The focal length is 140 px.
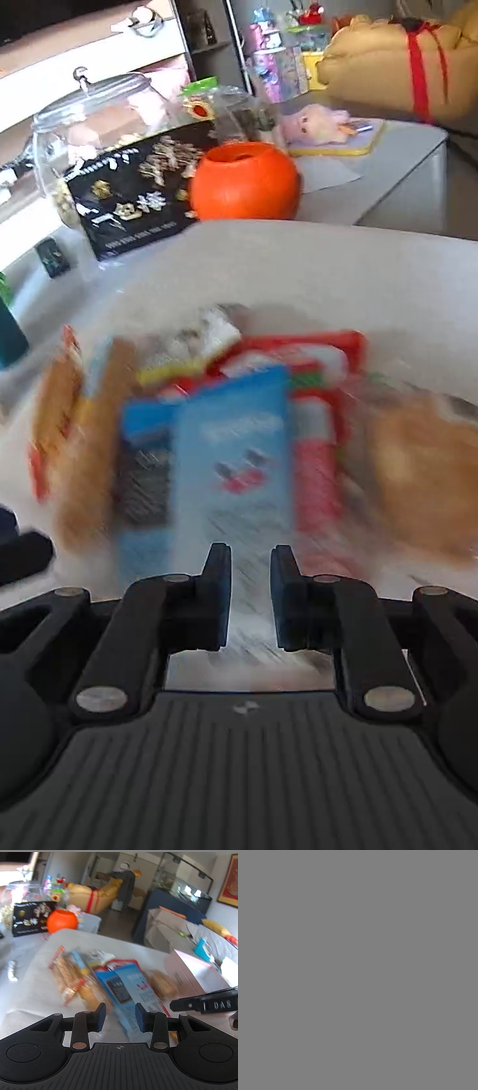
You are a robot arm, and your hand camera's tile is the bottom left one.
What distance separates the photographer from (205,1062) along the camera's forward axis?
0.139ft

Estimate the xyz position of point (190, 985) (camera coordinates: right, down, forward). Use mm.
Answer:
(166, 33, 289)

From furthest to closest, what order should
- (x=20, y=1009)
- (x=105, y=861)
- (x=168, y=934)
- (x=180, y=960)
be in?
(x=105, y=861) > (x=168, y=934) > (x=180, y=960) > (x=20, y=1009)

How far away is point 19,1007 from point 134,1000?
184 mm

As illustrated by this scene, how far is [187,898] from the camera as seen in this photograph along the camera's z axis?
69.98 inches

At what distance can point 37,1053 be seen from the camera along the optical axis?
0.159 ft

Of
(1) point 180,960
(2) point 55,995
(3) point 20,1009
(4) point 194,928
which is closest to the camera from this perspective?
(3) point 20,1009

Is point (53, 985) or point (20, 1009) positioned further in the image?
point (53, 985)

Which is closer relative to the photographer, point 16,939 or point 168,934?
point 16,939

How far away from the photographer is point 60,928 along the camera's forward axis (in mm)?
540

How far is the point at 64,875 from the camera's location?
285.6 centimetres

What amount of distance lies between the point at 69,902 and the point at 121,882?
0.74m

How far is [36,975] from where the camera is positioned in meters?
0.23

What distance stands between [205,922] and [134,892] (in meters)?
1.87

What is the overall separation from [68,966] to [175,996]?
0.23 meters

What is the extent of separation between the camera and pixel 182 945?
1129 mm

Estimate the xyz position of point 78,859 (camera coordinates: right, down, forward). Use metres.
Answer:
(-1.237, -3.423, 3.033)

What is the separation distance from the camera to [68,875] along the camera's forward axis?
3.07 m

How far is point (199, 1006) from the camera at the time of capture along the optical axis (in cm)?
12.0

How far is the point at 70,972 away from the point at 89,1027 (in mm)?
132

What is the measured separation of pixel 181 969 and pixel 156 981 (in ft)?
0.34

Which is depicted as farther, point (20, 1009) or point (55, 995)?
point (55, 995)

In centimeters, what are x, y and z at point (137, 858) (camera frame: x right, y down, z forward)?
(67.3, -411.9, 372.5)
